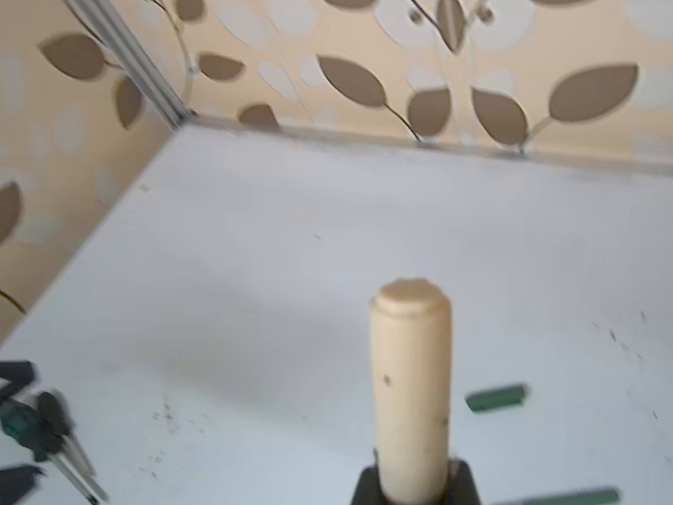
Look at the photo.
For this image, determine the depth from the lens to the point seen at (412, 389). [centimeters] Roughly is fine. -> 7 cm
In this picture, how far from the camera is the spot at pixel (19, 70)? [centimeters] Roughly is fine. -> 75 cm
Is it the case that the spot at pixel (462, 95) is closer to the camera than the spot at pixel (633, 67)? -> no
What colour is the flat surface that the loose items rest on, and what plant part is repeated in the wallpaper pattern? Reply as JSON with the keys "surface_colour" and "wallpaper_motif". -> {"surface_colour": "white", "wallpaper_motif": "leaves"}
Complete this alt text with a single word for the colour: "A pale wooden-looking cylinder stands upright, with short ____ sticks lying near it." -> Green
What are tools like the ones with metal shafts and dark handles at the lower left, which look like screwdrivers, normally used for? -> They are normally used for turning screws to tighten or loosen them.
